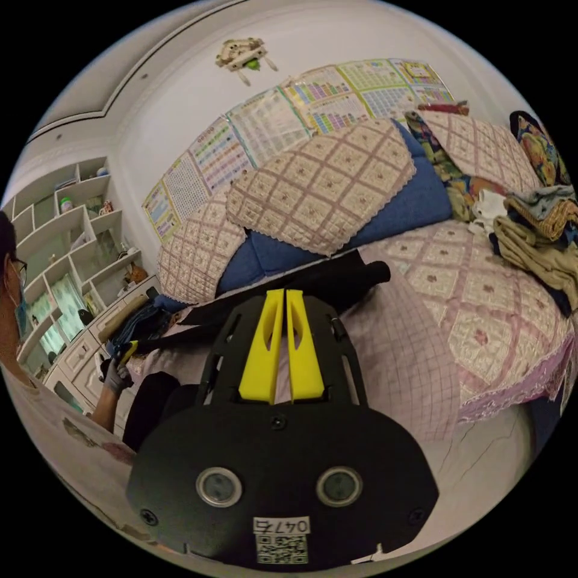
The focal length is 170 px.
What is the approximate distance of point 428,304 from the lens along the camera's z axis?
0.399 m

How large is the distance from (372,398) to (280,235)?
0.909 m

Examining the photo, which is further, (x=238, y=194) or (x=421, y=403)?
(x=238, y=194)

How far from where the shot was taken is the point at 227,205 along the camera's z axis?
1.132 meters

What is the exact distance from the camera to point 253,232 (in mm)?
1114

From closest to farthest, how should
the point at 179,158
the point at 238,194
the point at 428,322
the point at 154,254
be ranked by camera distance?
the point at 428,322 → the point at 238,194 → the point at 179,158 → the point at 154,254

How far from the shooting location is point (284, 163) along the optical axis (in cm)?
88.0

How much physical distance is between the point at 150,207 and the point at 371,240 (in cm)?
279.4

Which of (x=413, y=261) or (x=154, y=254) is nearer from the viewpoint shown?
(x=413, y=261)

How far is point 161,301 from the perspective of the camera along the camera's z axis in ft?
5.169

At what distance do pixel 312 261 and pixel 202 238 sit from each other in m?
0.905

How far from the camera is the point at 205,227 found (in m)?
1.195

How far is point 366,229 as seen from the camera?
2.657 feet

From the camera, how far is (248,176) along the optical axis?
3.355 ft

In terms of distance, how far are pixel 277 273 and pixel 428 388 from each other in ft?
3.363

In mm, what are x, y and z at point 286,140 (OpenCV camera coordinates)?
(-49, -1340, 1138)

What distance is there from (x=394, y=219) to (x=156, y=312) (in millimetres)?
1816

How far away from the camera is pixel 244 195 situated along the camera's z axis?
105.6cm

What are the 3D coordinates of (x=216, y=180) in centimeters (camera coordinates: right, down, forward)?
(-78.7, -116.3, 144.1)

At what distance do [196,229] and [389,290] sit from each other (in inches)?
56.30

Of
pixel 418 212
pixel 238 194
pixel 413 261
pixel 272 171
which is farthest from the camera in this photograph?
pixel 238 194

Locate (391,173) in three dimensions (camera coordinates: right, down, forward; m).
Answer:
(0.541, -0.647, 0.693)

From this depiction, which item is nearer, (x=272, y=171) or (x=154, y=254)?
(x=272, y=171)
